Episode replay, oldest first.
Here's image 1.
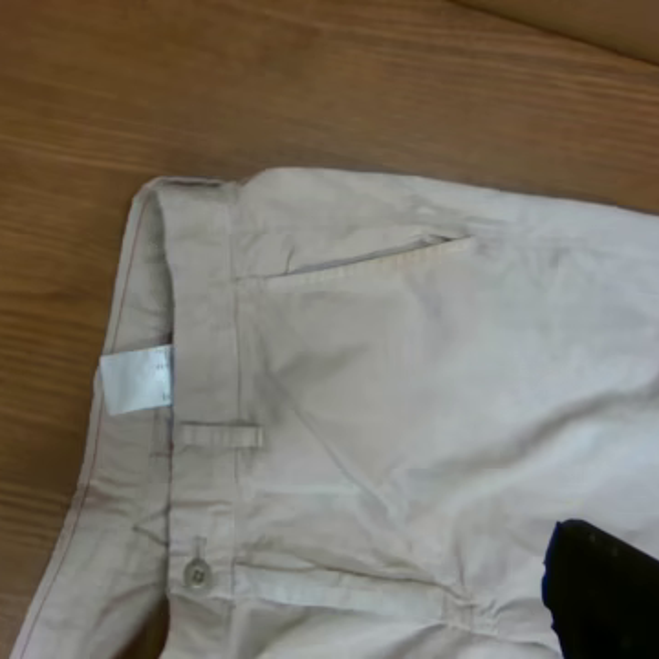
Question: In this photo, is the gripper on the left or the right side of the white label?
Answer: right

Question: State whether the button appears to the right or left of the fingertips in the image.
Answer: left

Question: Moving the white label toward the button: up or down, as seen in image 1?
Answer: down

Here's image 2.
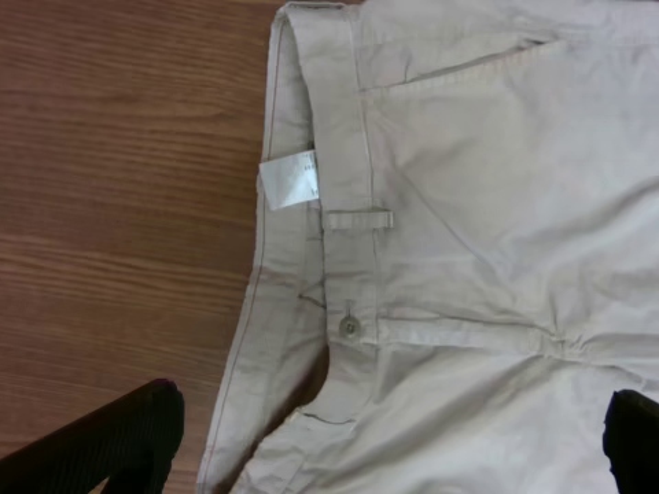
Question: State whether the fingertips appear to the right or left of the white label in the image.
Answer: right

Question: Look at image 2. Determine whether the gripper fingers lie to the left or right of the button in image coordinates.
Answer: right

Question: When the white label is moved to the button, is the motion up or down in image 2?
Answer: down

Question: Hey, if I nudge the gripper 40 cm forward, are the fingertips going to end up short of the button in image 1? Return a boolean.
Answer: false

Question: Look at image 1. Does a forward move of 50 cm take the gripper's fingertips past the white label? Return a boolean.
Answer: true

